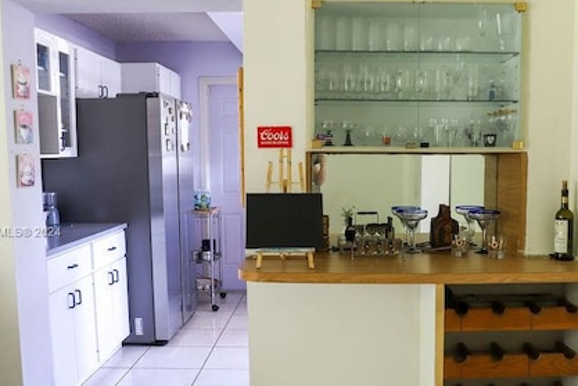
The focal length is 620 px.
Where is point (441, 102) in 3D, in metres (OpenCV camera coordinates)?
(0.70, -0.42, 2.82)

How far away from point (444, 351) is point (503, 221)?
76cm

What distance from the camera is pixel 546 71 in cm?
267

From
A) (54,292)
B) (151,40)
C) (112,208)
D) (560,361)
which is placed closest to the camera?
(560,361)

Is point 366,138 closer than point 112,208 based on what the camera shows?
Yes

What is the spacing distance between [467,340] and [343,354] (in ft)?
1.86

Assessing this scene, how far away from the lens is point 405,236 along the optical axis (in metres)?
3.08

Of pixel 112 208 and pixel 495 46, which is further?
pixel 112 208

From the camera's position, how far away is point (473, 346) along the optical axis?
2688mm

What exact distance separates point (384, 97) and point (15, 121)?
1.68m

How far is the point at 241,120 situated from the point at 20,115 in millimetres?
1020

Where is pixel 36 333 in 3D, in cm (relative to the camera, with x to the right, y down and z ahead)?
(-122, 68, 302)

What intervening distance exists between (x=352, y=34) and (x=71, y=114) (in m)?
2.36

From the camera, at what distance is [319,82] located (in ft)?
9.16

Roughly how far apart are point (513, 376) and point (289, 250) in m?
1.07

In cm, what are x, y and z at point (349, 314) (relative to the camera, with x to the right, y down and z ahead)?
(28, 55, 275)

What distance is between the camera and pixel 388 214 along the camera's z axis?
2.96m

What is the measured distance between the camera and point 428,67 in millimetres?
2815

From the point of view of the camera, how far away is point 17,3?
9.44 ft

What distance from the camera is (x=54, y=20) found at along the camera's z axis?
474cm

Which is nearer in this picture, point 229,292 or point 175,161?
point 175,161

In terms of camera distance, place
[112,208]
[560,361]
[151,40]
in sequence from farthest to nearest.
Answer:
[151,40], [112,208], [560,361]

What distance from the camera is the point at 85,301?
377 cm
